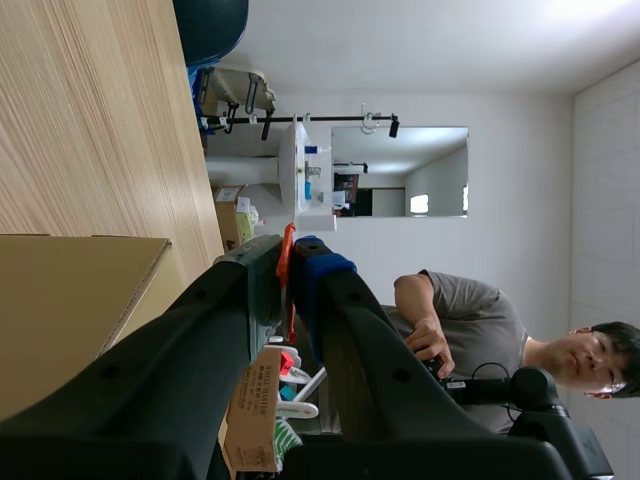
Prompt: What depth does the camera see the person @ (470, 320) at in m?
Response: 1.03 m.

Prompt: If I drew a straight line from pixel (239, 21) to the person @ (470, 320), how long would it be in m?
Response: 0.88 m.

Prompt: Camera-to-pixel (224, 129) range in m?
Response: 2.37 m.

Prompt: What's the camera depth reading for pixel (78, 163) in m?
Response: 0.27 m.

